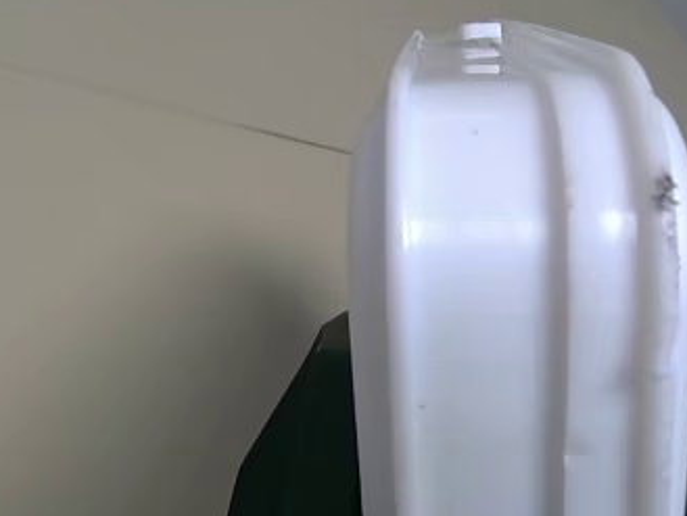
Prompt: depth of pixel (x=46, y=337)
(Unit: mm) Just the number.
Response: 290

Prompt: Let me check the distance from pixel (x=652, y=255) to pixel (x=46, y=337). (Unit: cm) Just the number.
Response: 25.9

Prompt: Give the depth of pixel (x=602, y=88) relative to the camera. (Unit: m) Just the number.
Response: 0.074

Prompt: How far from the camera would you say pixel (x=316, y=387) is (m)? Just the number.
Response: 0.098

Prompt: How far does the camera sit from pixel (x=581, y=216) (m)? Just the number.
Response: 0.066

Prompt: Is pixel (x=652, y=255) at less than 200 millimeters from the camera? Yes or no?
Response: Yes

